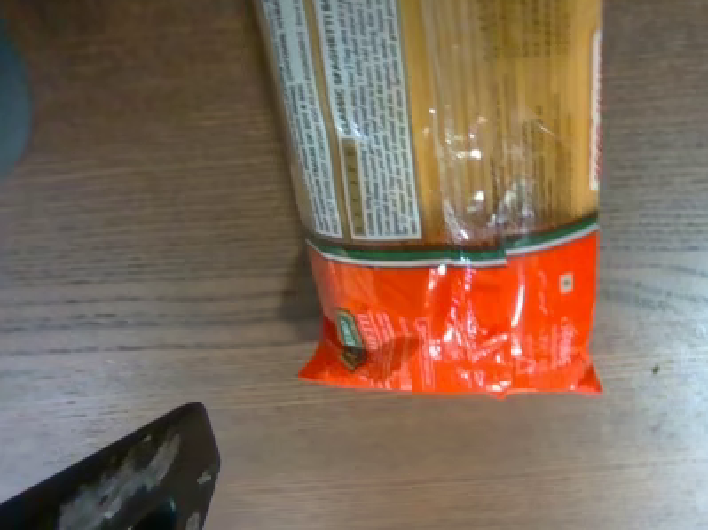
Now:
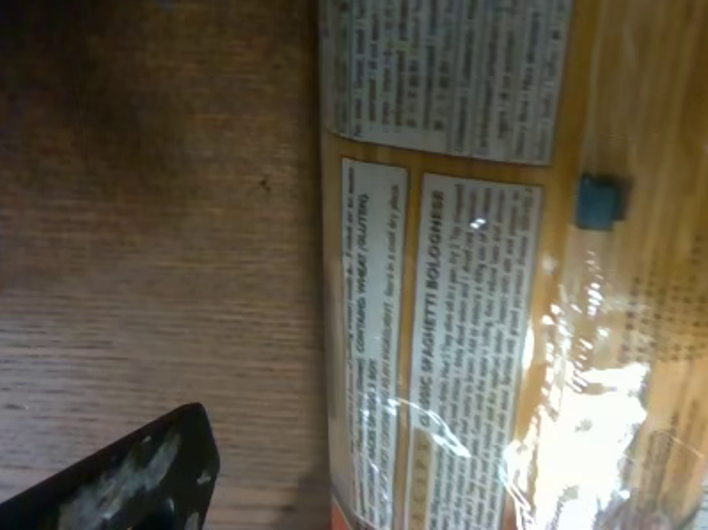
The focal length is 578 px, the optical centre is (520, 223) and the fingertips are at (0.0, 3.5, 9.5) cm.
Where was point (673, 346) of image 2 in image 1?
[522, 43]
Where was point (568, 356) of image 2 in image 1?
[439, 57]
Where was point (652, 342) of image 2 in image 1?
[504, 41]
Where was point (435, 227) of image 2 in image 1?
out of view
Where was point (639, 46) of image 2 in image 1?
out of view
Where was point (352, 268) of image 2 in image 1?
[271, 10]
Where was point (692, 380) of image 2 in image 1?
[547, 75]
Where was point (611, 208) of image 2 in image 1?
out of view
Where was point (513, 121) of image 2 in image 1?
out of view
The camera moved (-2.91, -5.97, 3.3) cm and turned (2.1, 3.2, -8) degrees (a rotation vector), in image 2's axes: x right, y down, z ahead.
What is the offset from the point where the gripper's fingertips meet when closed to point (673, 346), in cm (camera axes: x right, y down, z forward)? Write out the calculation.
Match in image 1: (522, 43)
Lens distortion: small
Without the rotation = (522, 43) rotated by (-2.1, -3.2, 8) degrees = (513, 66)
Shift in y = 66 − 346 = -280 px
Pixels from centre = 66 − 223 = -157 px
Depth = (focal length × move down − pixels from centre × move ahead) ÷ shift = (578 × (-5.97) − (-157) × 3.3) ÷ (-280) = (-3450.66 − (-518.1)) ÷ (-280) = -2932.56 ÷ (-280) = 10.5 cm
Right of the camera = (x − centre x) × depth ÷ focal length = (673 − 520) × 10.5 ÷ 578 = 2.8 cm
Down from the camera = (y − centre y) × depth ÷ focal length = (346 − 223) × 10.5 ÷ 578 = 2.2 cm
Offset = (right, down, depth) − fingertips = (2.8, 2.2, 10.5) − (0.0, 3.5, 9.5) = (2.8, -1.3, 1.0) cm
Would the fingertips close on that exact spot? maybe
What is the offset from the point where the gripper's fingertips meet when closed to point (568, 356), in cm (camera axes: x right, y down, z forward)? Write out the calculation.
Match in image 1: (439, 57)
Lens distortion: small
Without the rotation = (439, 57) rotated by (-2.1, -3.2, 8) degrees = (429, 67)
Shift in y = 67 − 356 = -289 px
Pixels from centre = 67 − 223 = -156 px
Depth = (focal length × move down − pixels from centre × move ahead) ÷ shift = (578 × (-5.97) − (-156) × 3.3) ÷ (-289) = (-3450.66 − (-514.8)) ÷ (-289) = -2935.86 ÷ (-289) = 10.2 cm
Right of the camera = (x − centre x) × depth ÷ focal length = (568 − 520) × 10.2 ÷ 578 = 0.8 cm
Down from the camera = (y − centre y) × depth ÷ focal length = (356 − 223) × 10.2 ÷ 578 = 2.3 cm
Offset = (right, down, depth) − fingertips = (0.8, 2.3, 10.2) − (0.0, 3.5, 9.5) = (0.8, -1.2, 0.7) cm
Would the fingertips close on that exact spot? maybe
